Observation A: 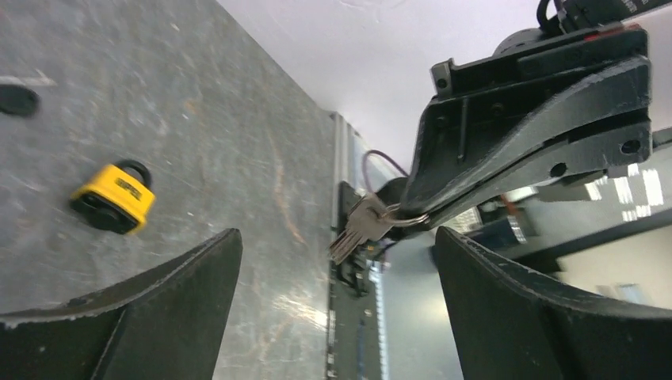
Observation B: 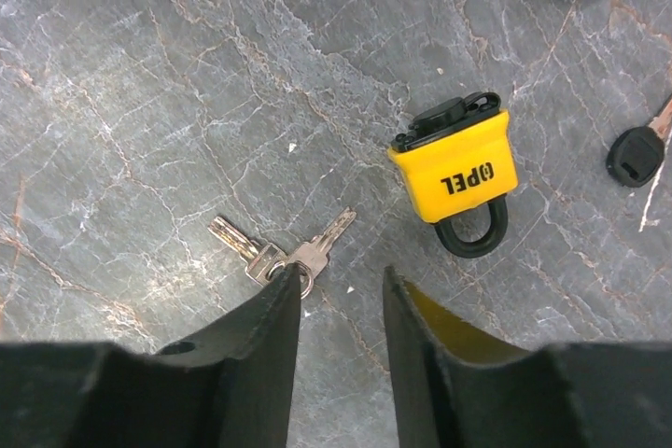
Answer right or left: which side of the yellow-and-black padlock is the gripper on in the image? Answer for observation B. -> Left
